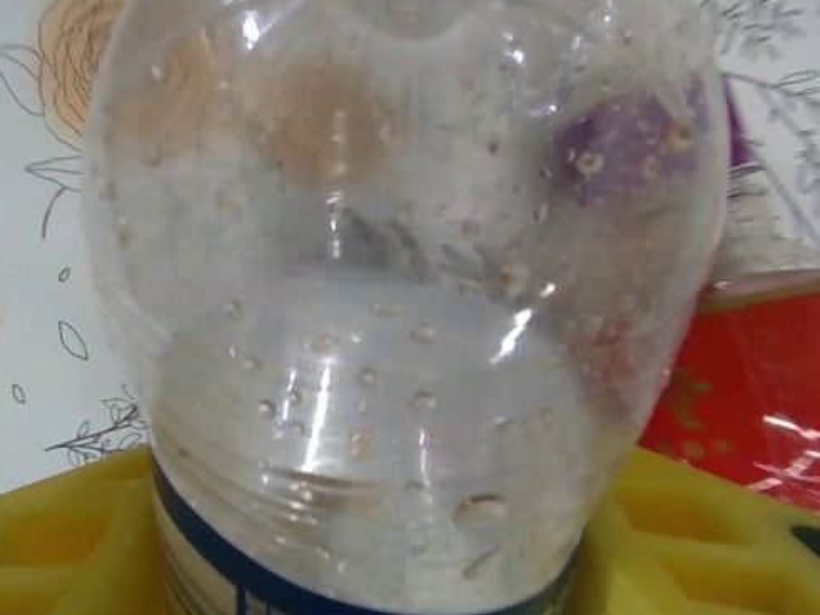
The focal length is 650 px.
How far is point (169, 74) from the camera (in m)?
0.129
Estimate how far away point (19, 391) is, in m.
0.144
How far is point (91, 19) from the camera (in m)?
0.133
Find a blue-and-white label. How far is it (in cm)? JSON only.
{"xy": [214, 584], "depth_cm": 6.2}
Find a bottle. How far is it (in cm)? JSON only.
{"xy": [333, 462], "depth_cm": 5.7}
